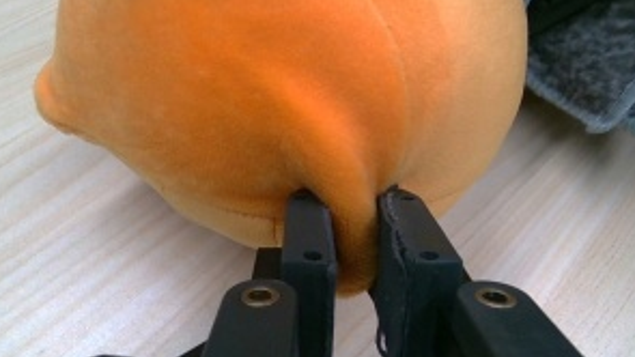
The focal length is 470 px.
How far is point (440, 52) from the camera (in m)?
0.102
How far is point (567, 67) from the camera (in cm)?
17.1
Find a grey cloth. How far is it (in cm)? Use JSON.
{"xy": [631, 63], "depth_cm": 15.7}
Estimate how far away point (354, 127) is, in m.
0.087
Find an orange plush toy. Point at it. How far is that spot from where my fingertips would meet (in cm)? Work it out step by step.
Where the fingertips would meet: pixel (352, 228), depth: about 11.2 cm
Orange plush toy: pixel (274, 67), depth: about 8.3 cm
Ahead = object depth - fingertip depth = 8.3 - 11.2 = -2.9 cm
Right of the fingertips: about -1.7 cm
Down from the fingertips: about -3.0 cm
Distance = sqrt(ahead^2 + right^2 + down^2) = sqrt((-2.9)^2 + (-1.7)^2 + (-3.0)^2) = 4.5 cm
